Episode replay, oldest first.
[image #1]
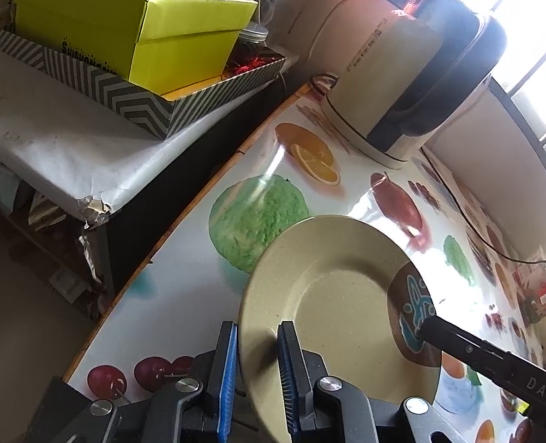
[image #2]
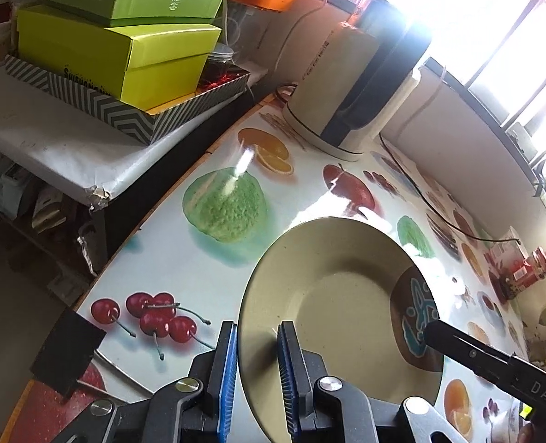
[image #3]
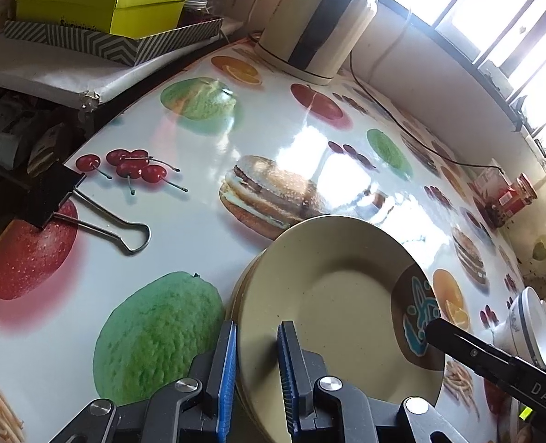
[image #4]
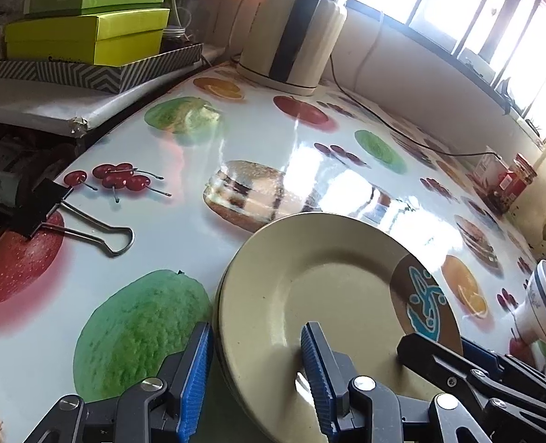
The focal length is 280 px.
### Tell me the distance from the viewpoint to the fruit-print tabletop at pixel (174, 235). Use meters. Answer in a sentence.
In camera coordinates, the fruit-print tabletop at pixel (174, 235) has a depth of 0.169m.

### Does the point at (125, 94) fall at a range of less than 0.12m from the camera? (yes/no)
No

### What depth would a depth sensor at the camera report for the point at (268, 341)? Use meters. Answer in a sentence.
The estimated depth of the point at (268, 341) from the camera is 0.115m.

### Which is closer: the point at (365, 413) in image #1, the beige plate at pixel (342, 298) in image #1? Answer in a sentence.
Checking the point at (365, 413) in image #1 against the beige plate at pixel (342, 298) in image #1, the one with less depth is the point at (365, 413) in image #1.

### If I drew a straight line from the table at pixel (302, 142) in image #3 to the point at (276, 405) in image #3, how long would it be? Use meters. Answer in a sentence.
The 3D distance between the table at pixel (302, 142) in image #3 and the point at (276, 405) in image #3 comes to 0.249m.

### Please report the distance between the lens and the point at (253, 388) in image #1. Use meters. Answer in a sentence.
The z-distance from the camera to the point at (253, 388) in image #1 is 0.102m.

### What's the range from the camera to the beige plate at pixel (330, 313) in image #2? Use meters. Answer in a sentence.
From the lens, the beige plate at pixel (330, 313) in image #2 is about 0.145m away.

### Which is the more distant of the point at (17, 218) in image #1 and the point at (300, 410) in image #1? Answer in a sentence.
Ranking the point at (17, 218) in image #1 and the point at (300, 410) in image #1 by depth, the farther comes out as the point at (17, 218) in image #1.

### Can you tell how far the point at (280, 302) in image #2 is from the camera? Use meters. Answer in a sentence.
The point at (280, 302) in image #2 lies at roughly 0.131m from the camera.

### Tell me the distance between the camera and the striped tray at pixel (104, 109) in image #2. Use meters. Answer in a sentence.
The depth of the striped tray at pixel (104, 109) in image #2 is 0.237m.

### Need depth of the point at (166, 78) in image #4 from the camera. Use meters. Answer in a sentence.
The range from the camera to the point at (166, 78) in image #4 is 0.373m.

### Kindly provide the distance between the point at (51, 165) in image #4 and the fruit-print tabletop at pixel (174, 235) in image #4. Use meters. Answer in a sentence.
The distance of the point at (51, 165) in image #4 from the fruit-print tabletop at pixel (174, 235) in image #4 is about 0.512m.

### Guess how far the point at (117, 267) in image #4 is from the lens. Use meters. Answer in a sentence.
The range from the camera to the point at (117, 267) in image #4 is 0.141m.

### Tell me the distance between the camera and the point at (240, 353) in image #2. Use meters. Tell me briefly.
The point at (240, 353) in image #2 sits 0.106m from the camera.

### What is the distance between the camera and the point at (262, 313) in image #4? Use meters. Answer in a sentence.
The distance from the camera to the point at (262, 313) in image #4 is 0.122m.

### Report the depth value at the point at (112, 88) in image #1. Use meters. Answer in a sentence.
The camera sees the point at (112, 88) in image #1 at a depth of 0.178m.

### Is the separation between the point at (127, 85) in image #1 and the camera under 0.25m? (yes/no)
Yes

